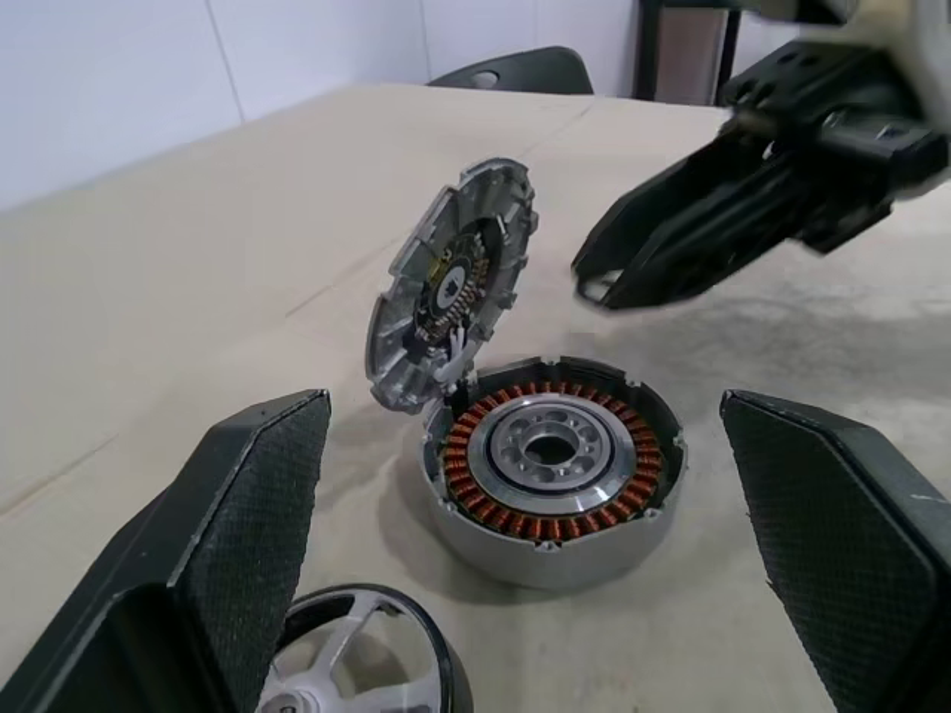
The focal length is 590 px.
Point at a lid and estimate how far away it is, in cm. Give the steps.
Pixel: (456, 268)
Edge pixels: (376, 397), (527, 171)
Apparent size = sqrt((527 - 376)**2 + (397 - 171)**2) = 272 px
Actual size ~ 8.3 cm
Depth = focal length * actual size / apparent size = 590 * 8.3 / 272 = 18.0 cm
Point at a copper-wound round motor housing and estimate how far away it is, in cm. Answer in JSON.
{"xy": [556, 456], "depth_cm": 20.3}
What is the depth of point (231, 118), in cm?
67.4
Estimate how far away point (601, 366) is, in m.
0.224
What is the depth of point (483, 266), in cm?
20.0
